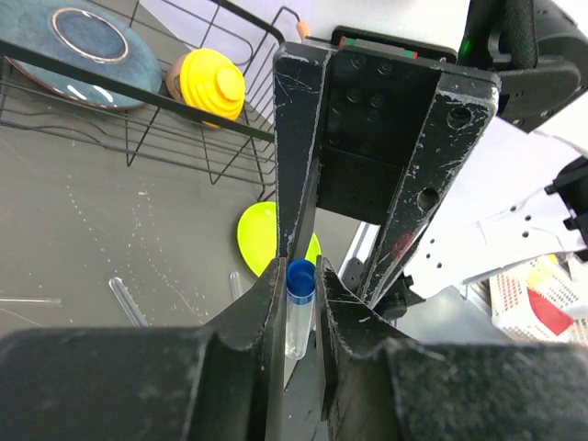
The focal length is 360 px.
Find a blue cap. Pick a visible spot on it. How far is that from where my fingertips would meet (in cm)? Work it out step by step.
Where the fingertips would meet: pixel (301, 267), depth ≈ 14.9 cm
Blue cap: pixel (300, 270), depth ≈ 14.0 cm
Forward = object depth − fingertip depth = 14.0 − 14.9 = -0.9 cm
Right of the fingertips ≈ 0.0 cm
Down from the fingertips ≈ 0.0 cm
Straight-line distance = √(forward² + right² + down²) = √((-0.9)² + 0.0² + 0.0²) = 0.9 cm
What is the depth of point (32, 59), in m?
0.304
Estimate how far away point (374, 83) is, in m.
0.136
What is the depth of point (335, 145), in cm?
16.2
